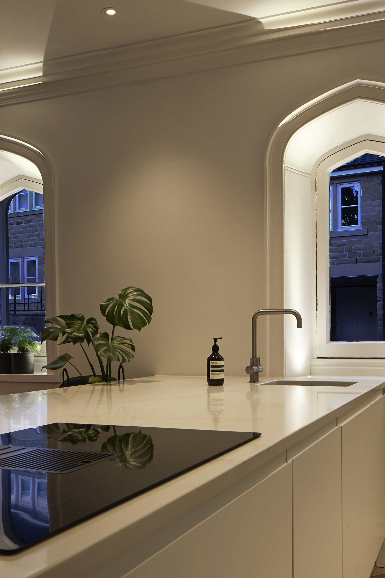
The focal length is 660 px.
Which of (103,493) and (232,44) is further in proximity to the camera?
(232,44)

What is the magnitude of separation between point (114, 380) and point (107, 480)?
262 cm

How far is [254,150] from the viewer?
3.51m

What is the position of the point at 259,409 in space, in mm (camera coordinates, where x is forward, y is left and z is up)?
(1855, -187, -337)

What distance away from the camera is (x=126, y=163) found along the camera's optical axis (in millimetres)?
3857

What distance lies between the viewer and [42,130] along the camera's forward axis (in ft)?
13.6

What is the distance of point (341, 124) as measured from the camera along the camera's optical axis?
3578mm

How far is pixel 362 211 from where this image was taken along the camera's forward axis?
3738mm

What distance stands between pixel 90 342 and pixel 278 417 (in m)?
1.93

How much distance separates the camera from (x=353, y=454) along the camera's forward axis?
84.8 inches

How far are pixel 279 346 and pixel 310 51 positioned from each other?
1.55m

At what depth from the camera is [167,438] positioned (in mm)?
1352

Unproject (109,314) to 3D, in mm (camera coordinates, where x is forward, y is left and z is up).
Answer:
(3451, 435, -130)

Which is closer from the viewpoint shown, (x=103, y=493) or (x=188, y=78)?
(x=103, y=493)

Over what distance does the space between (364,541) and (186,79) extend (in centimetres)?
254

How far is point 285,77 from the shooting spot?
11.3 feet

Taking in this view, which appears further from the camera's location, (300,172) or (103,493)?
(300,172)

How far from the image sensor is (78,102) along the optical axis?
401 centimetres

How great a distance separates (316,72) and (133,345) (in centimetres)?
174

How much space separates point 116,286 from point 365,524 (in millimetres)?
2025

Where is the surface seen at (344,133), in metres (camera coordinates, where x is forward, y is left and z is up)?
(3.68, -0.86, 0.88)
